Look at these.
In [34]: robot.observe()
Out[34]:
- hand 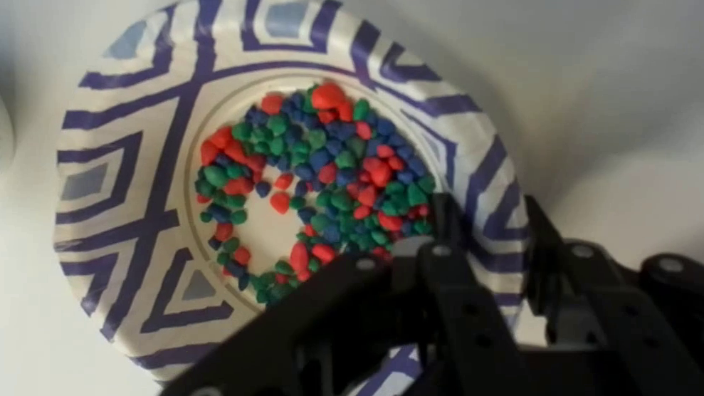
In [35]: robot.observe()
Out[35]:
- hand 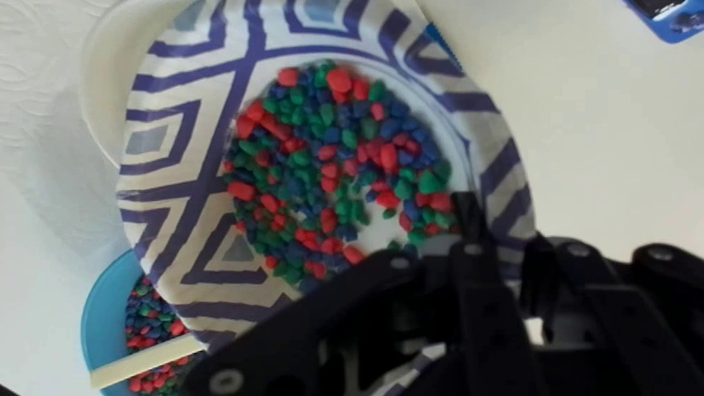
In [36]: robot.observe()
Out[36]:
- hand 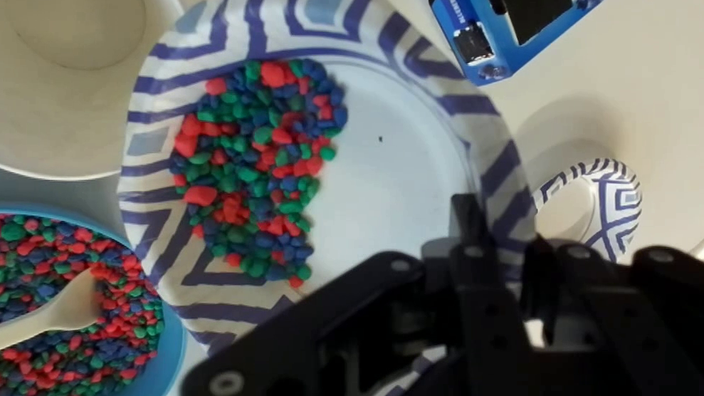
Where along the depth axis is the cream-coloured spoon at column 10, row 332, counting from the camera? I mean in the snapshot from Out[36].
Its depth is about 258 mm.
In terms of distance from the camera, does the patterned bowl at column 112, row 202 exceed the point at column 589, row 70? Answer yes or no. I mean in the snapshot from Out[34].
Yes
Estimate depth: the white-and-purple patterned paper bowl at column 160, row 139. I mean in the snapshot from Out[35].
It's 194 mm away.
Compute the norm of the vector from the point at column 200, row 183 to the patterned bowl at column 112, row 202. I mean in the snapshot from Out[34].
roughly 29 mm
